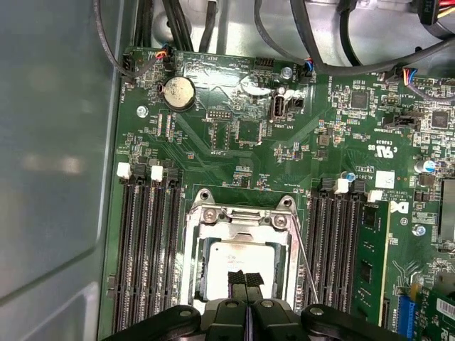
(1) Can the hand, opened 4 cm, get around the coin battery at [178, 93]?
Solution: yes
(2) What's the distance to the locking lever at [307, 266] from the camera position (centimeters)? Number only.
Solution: 18.7
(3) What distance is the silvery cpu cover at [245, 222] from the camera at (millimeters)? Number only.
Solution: 183
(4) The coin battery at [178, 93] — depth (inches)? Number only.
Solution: 7.2
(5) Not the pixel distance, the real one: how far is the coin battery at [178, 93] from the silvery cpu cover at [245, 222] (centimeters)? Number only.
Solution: 9.5
